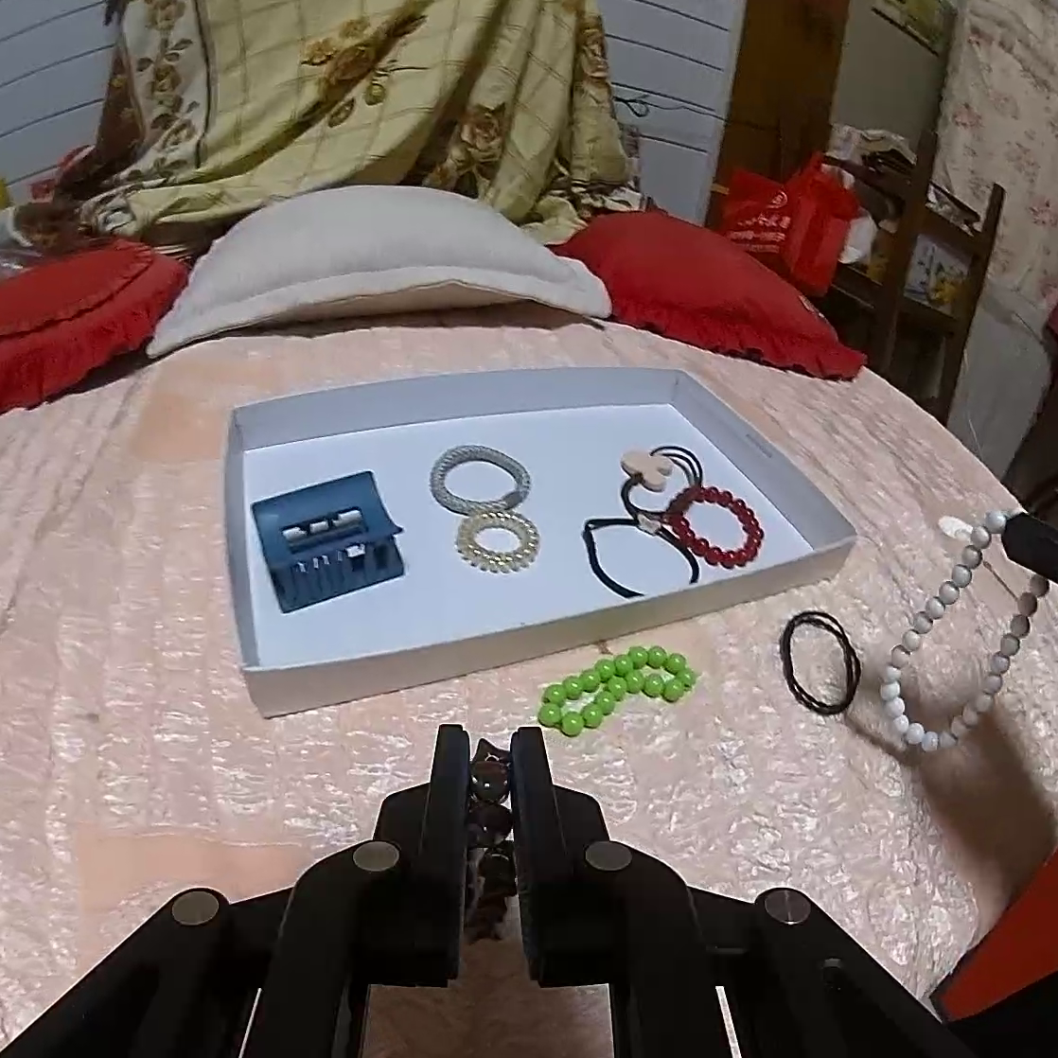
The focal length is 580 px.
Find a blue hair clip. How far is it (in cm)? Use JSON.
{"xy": [327, 543], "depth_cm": 25.6}
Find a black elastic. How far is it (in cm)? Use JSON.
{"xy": [819, 661], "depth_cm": 26.6}
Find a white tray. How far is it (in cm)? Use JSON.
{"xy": [266, 678], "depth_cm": 20.2}
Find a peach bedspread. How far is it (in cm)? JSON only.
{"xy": [113, 746], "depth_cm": 20.3}
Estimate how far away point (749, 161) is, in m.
1.016
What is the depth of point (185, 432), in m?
0.350
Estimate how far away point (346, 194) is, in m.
0.486
